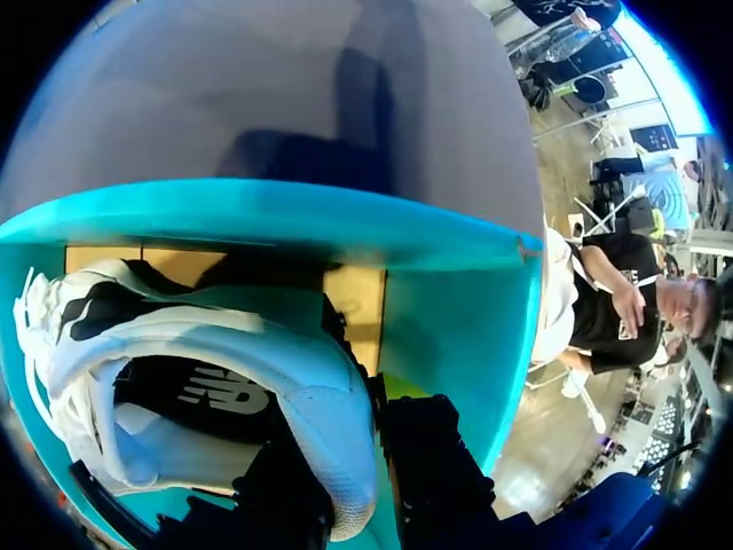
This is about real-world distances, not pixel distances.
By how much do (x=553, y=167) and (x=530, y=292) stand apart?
2.228 meters

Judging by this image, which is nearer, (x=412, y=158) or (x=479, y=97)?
(x=412, y=158)

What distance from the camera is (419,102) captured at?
20.1 cm

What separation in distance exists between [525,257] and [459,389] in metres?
0.064

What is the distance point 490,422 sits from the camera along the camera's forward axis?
0.241 ft

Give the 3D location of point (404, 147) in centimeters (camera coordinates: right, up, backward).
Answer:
(3.7, 12.4, -20.0)

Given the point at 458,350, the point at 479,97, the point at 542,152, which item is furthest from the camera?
the point at 542,152

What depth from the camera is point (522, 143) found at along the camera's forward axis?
249 millimetres

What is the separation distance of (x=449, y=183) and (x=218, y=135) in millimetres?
221

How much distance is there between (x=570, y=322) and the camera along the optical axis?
288mm

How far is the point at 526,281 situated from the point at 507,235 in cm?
1.9

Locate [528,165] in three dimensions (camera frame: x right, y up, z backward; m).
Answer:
(0.228, 0.160, -0.252)

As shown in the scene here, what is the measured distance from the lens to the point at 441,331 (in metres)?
0.117

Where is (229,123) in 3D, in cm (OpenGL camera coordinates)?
(-11.9, 13.8, -15.5)

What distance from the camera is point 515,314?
0.234ft

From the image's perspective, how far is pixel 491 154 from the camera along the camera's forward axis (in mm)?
230

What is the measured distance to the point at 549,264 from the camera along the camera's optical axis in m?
0.311

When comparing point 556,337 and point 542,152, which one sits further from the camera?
point 542,152

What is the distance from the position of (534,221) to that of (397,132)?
210 mm

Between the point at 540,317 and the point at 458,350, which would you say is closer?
the point at 458,350

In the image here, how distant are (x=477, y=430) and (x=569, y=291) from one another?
0.374 m

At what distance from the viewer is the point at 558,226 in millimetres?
1395

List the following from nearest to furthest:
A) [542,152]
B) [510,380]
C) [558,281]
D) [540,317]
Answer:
[510,380] < [540,317] < [558,281] < [542,152]
